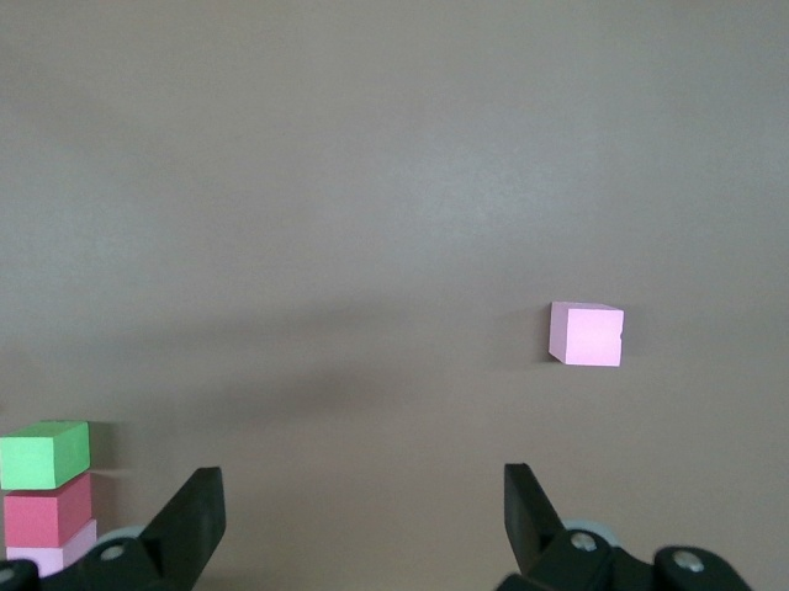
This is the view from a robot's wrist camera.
* **lateral correction for the pink block near 584,329:** right
* **remaining fingertip advance to the pink block near 584,329:** 341 millimeters
